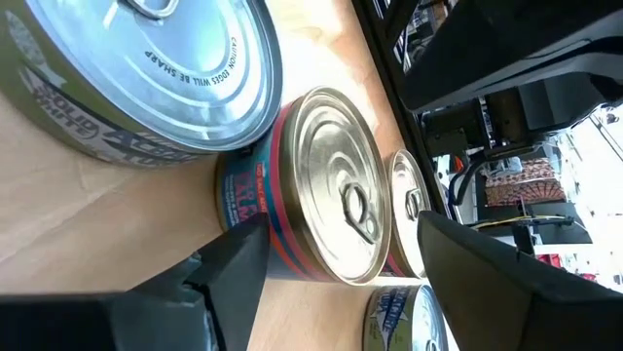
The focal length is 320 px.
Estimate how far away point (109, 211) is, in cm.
9.1
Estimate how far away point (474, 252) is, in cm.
7.5
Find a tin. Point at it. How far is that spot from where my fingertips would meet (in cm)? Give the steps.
Where the fingertips would meet: pixel (341, 228), depth ≈ 10.9 cm
Tin: pixel (308, 178), depth ≈ 11.4 cm
Ahead = object depth - fingertip depth = 11.4 - 10.9 = 0.5 cm
Right of the fingertips ≈ -1.2 cm
Down from the fingertips ≈ -1.7 cm
Distance = sqrt(ahead^2 + right^2 + down^2) = sqrt(0.5^2 + (-1.2)^2 + (-1.7)^2) = 2.1 cm
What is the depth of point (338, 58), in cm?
26.6
